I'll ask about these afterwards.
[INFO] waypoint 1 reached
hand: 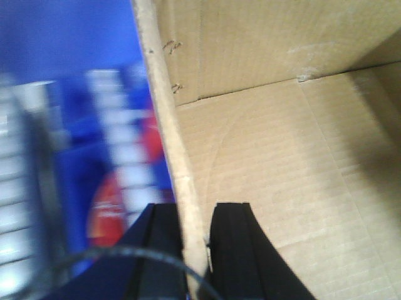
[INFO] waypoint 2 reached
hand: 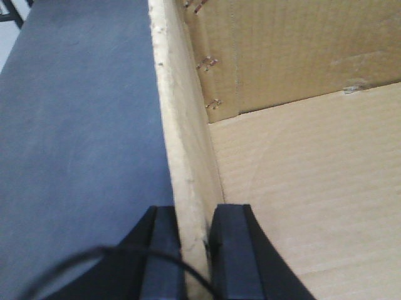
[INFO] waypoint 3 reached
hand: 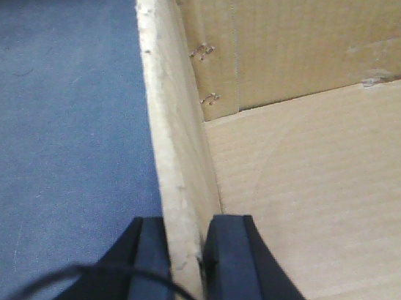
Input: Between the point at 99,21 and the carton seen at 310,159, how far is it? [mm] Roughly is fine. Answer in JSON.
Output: {"answer_mm": 593}
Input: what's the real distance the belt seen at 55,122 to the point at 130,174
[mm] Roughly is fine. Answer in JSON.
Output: {"answer_mm": 189}
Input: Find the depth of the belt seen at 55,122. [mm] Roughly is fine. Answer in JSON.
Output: {"answer_mm": 590}
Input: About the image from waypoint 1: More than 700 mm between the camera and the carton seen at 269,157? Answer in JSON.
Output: {"answer": false}
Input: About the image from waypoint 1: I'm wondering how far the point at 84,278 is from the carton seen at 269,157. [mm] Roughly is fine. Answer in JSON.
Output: {"answer_mm": 255}
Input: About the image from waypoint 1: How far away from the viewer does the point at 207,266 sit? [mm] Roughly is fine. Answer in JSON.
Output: {"answer_mm": 86}
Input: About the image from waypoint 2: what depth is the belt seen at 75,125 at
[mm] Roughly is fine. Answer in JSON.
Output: {"answer_mm": 592}
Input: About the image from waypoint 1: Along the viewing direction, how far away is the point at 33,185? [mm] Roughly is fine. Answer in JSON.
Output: {"answer_mm": 391}
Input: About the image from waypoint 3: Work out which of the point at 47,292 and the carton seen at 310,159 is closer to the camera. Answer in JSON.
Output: {"answer": "carton seen at 310,159"}
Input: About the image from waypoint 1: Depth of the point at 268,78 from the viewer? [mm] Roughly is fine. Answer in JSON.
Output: {"answer_mm": 335}
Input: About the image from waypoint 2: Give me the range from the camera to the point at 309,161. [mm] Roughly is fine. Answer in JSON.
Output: {"answer_mm": 295}
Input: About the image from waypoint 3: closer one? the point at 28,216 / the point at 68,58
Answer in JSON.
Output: {"answer": "point at 28,216"}
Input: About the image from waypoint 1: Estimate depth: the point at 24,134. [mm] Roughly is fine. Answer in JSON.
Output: {"answer_mm": 425}
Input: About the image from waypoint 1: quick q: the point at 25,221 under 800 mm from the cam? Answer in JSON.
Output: {"answer": true}
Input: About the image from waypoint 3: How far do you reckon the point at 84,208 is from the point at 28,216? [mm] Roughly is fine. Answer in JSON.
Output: {"answer_mm": 75}
